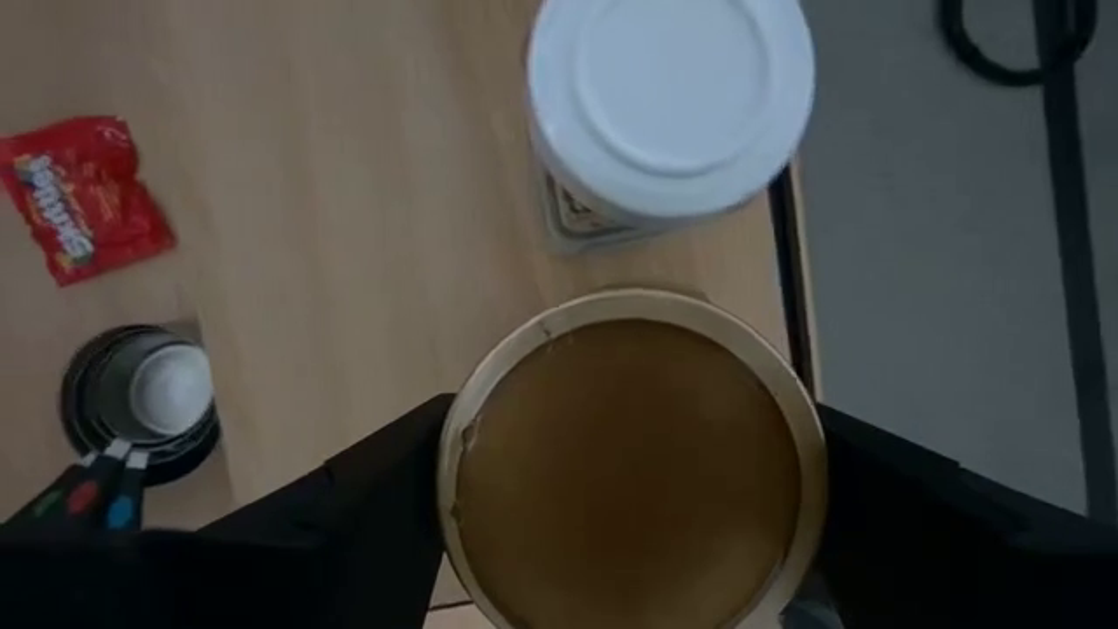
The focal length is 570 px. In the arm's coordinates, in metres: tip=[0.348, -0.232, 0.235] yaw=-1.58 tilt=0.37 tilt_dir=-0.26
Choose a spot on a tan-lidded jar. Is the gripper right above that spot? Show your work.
Tan-lidded jar: pixel (631, 463)
Going straight down, the gripper lands at: (620, 414)
Gap right in the picture ≈ -0.004 m
Gap up in the picture ≈ -0.003 m
Picture right, in the arm's axes = (cos(yaw), sin(yaw)) = (cos(-1.58), sin(-1.58)) = (-0.009, -1.000)
Picture up, in the arm's axes = (-sin(yaw), cos(yaw)) = (1.000, -0.009)
Move = gap right × picture right + gap up × picture up = -0.004 × (-0.009, -1.000) + (-0.003) × (1.000, -0.009) = (-0.003, 0.004) m
New position = tip + move = (0.348, -0.232) + (-0.003, 0.004) = (0.345, -0.228) m
Distance to move = √((-0.003)² + 0.004²) = 0.005 m
Lined up (within 0.02 m)? 0.005 < 0.02, so yes
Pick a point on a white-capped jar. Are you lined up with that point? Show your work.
White-capped jar: pixel (669, 96)
Going straight down, the gripper lands at: (620, 414)
Gap right in the picture ≈ 0.003 m
Gap up in the picture ≈ 0.052 m
Picture right, in the arm's axes = (cos(yaw), sin(yaw)) = (cos(-1.58), sin(-1.58)) = (-0.009, -1.000)
Picture up, in the arm's axes = (-sin(yaw), cos(yaw)) = (1.000, -0.009)
Move = gap right × picture right + gap up × picture up = 0.003 × (-0.009, -1.000) + 0.052 × (1.000, -0.009) = (0.052, -0.003) m
New position = tip + move = (0.348, -0.232) + (0.052, -0.003) = (0.400, -0.235) m
Distance to move = √(0.052² + (-0.003)²) = 0.052 m
Lined up (within 0.02 m)? 0.052 ≥ 0.02, so no
